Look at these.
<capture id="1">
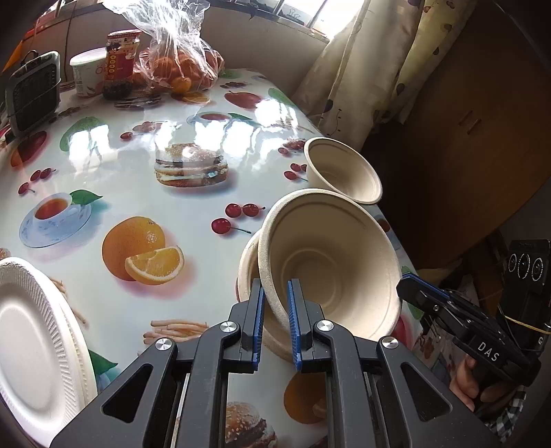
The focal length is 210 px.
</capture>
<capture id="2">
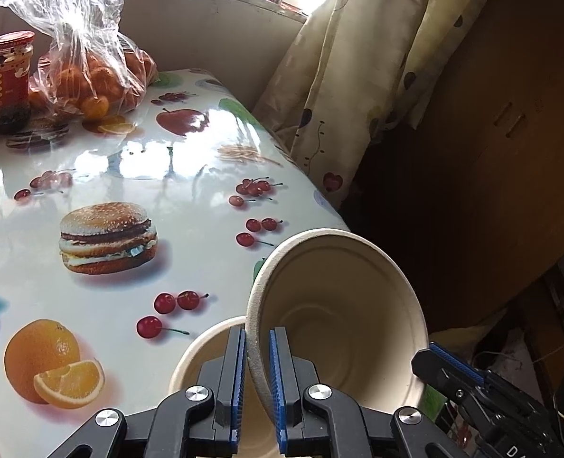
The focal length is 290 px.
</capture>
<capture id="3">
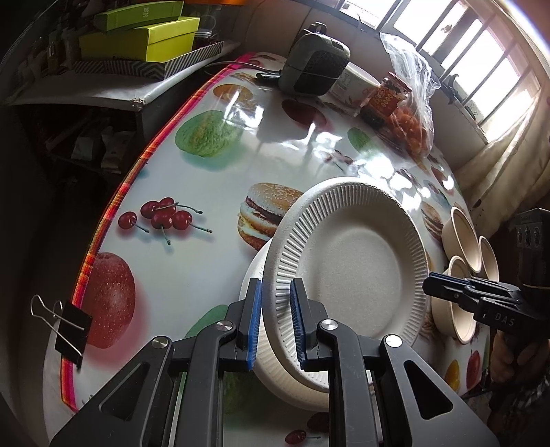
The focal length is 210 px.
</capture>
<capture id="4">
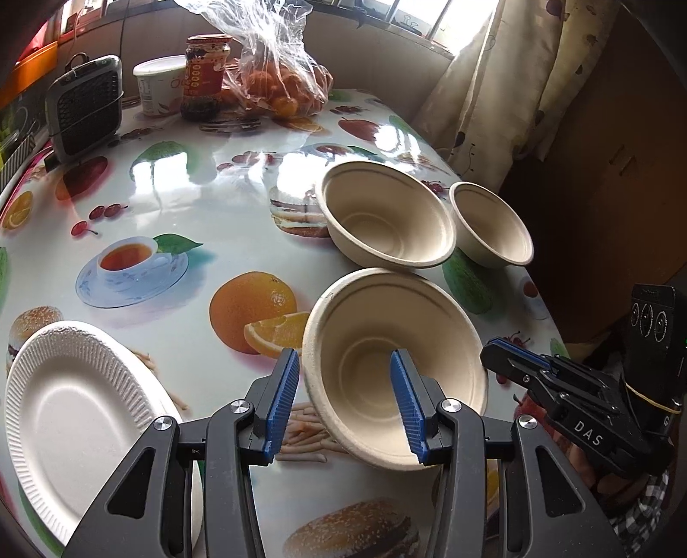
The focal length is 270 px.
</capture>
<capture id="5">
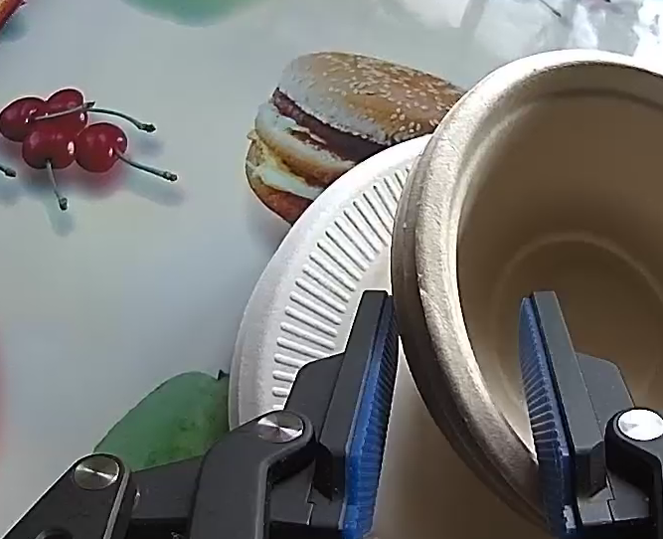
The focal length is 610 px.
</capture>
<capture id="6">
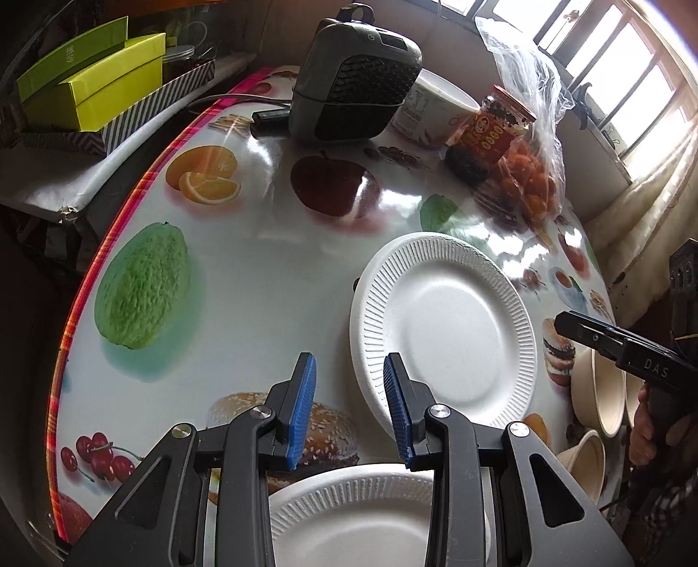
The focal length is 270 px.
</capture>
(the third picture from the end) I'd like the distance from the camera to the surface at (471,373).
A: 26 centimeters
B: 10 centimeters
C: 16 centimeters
C

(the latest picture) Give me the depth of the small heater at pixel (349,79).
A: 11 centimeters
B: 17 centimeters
B

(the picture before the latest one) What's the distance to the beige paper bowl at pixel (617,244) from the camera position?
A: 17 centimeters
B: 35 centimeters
A

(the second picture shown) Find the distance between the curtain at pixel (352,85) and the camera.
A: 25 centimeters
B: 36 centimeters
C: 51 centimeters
C

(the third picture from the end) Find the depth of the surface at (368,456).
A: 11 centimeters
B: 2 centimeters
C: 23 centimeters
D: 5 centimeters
A

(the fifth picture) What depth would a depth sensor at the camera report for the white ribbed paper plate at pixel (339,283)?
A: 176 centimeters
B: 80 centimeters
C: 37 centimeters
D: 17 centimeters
D

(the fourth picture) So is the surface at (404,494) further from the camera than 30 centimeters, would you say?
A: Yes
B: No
B

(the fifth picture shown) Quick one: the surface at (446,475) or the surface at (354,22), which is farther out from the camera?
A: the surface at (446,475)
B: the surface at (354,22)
B

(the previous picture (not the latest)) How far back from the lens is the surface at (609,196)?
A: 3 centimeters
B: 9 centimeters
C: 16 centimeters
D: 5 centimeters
C

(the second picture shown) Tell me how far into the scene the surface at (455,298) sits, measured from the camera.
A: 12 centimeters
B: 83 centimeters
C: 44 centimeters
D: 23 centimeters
B

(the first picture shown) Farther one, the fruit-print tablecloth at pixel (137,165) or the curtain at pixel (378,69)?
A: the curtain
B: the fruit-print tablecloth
A

